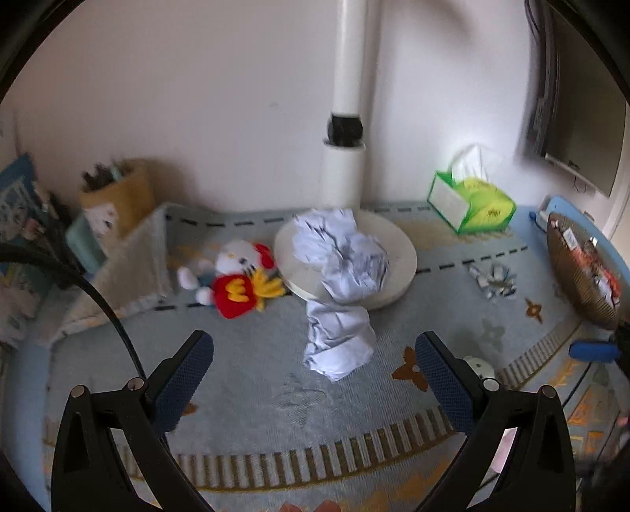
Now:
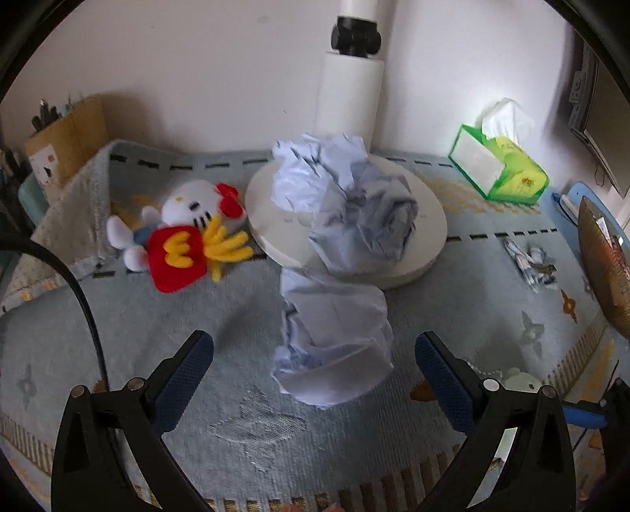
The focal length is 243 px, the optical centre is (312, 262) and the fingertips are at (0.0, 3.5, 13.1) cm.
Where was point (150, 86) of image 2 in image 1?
[186, 155]
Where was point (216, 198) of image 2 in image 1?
[256, 254]
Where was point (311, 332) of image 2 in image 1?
[327, 333]
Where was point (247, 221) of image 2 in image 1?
[277, 270]
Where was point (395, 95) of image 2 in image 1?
[378, 158]
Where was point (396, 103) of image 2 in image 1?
[380, 164]
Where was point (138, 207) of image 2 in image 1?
[186, 256]
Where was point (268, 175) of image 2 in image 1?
[288, 235]
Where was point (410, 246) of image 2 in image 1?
[385, 281]
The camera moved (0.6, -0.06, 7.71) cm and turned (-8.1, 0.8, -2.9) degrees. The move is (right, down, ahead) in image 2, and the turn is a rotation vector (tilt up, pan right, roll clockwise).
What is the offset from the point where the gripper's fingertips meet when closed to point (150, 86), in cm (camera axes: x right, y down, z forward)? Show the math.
Match in image 1: (186, 155)
Lens distortion: too large to triangulate
Depth by eye ≈ 14.4 cm
Right of the camera ≈ -15.5 cm
Down from the camera ≈ -16.7 cm
From the fingertips = (right, down, depth) − fingertips = (-15.5, -16.7, 14.4) − (0.0, 3.5, 13.1) = (-15.5, -20.2, 1.3) cm
If I closed now, would that point be between the fingertips? no
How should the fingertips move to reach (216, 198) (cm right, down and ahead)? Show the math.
Match in image 1: (256, 254)
Lens distortion: too large to triangulate
Depth by eye ≈ 13.6 cm
Right of the camera ≈ -5.9 cm
Down from the camera ≈ -3.9 cm
From the fingertips = (right, down, depth) − fingertips = (-5.9, -3.9, 13.6) − (0.0, 3.5, 13.1) = (-5.9, -7.4, 0.5) cm
If I closed now, would that point be between the fingertips? no
